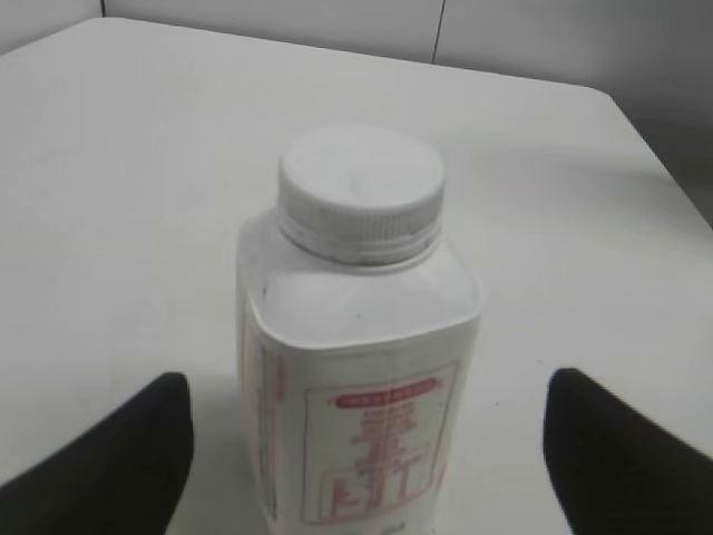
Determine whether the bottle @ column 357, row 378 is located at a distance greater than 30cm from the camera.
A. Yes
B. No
B
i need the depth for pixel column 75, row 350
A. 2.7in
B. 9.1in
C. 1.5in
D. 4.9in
B
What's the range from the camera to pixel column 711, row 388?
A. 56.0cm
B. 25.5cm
B
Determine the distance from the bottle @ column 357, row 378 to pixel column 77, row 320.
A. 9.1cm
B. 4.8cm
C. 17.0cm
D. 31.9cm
C
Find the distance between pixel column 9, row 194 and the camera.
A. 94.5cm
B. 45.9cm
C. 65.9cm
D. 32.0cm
D
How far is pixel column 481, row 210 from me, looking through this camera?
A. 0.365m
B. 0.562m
A
